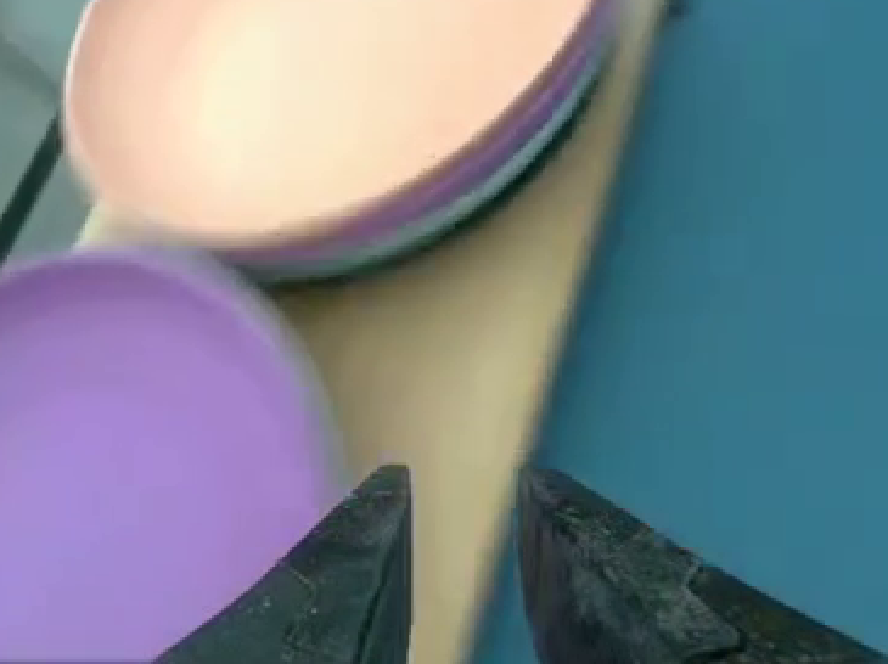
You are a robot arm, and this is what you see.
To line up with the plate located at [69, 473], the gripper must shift left.
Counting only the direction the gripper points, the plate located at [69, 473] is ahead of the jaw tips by 4.4 in.
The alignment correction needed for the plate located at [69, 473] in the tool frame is 4.3 in left and 2.1 in down.
